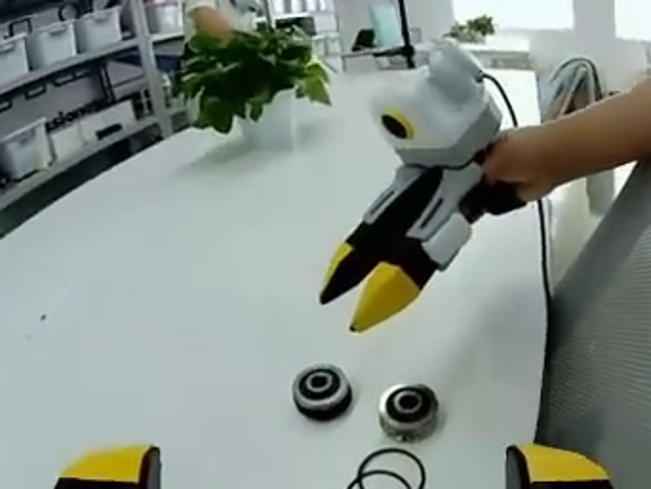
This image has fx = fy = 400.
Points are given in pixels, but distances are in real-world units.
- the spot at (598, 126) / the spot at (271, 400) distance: 33.7 cm
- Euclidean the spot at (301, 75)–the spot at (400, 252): 71.2 cm
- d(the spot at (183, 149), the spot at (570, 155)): 106.3 cm
